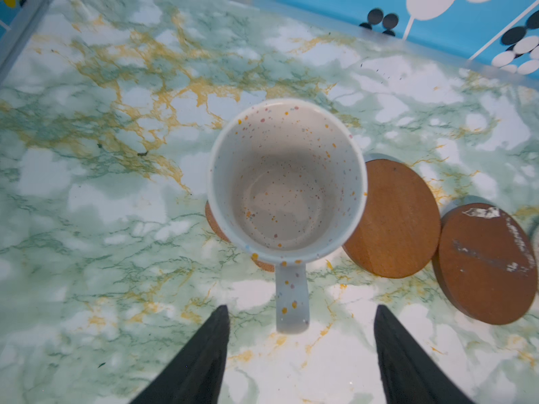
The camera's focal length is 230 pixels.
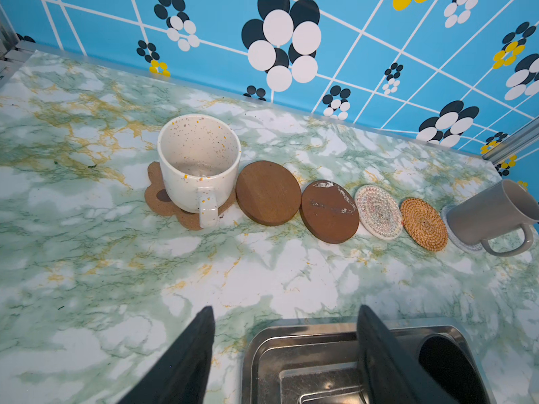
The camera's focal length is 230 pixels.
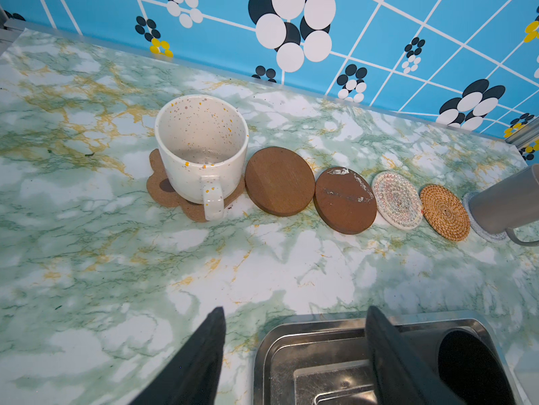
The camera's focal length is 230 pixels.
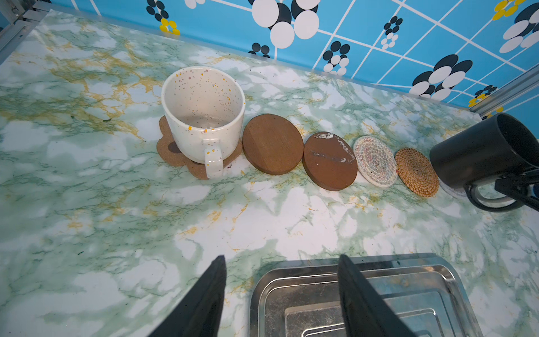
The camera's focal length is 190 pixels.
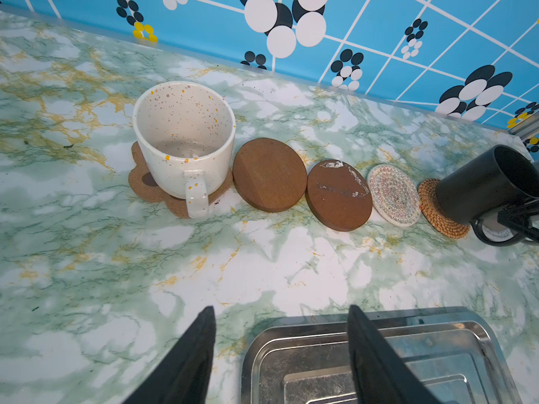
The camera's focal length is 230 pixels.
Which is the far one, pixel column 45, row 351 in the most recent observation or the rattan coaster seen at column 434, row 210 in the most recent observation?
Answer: The rattan coaster seen at column 434, row 210 in the most recent observation.
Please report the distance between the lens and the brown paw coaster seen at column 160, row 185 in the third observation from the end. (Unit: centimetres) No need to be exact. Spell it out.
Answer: Thirty centimetres.
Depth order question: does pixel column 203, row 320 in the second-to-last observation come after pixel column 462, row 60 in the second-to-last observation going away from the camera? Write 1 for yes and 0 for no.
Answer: 0
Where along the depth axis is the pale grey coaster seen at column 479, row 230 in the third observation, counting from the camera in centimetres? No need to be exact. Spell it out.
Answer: Thirty-nine centimetres.
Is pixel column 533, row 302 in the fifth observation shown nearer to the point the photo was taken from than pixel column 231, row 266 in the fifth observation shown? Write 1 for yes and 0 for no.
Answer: 0
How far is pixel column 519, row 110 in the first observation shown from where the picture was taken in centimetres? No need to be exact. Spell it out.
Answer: Twenty-four centimetres.
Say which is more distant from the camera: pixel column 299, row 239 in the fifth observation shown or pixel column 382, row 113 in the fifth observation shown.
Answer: Pixel column 382, row 113 in the fifth observation shown.
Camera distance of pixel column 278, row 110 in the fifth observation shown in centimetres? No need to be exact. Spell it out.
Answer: Thirty-nine centimetres.
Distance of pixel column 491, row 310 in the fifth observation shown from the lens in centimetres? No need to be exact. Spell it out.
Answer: Thirty-three centimetres.
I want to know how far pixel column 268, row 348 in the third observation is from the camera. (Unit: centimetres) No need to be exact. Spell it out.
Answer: Twenty-five centimetres.
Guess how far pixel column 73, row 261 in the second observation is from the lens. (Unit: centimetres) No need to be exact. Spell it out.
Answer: Twenty-seven centimetres.
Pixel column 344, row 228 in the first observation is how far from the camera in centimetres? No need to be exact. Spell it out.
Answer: Twelve centimetres.
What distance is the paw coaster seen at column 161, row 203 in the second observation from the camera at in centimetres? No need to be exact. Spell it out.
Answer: Thirty-two centimetres.
